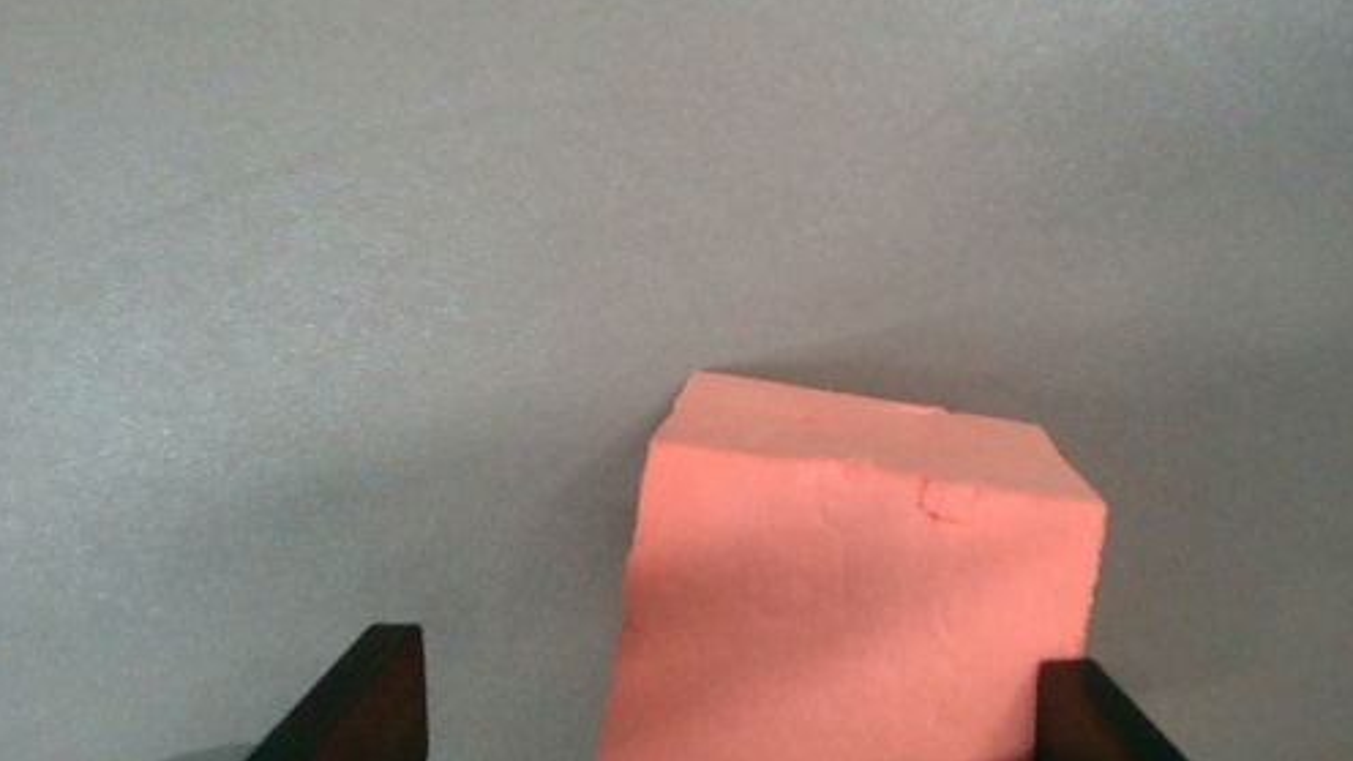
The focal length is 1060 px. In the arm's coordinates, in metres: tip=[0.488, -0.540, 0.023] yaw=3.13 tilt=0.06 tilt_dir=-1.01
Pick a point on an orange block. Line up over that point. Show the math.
Orange block: at (849, 666)
Going straight down, the gripper lands at: (738, 695)
Gap right in the picture ≈ 0.018 m
Gap up in the picture ≈ 0.016 m
Picture right, in the arm's axes = (cos(yaw), sin(yaw)) = (cos(3.13), sin(3.13)) = (-1.000, 0.012)
Picture up, in the arm's axes = (-sin(yaw), cos(yaw)) = (-0.012, -1.000)
Move = gap right × picture right + gap up × picture up = 0.018 × (-1.000, 0.012) + 0.016 × (-0.012, -1.000) = (-0.018, -0.016) m
Target = tip + move = (0.488, -0.540) + (-0.018, -0.016) = (0.470, -0.556) m
Distance to move = √((-0.018)² + (-0.016)²) = 0.024 m
Lined up before moving (within 0.02 m)? 0.024 ≥ 0.02, so no
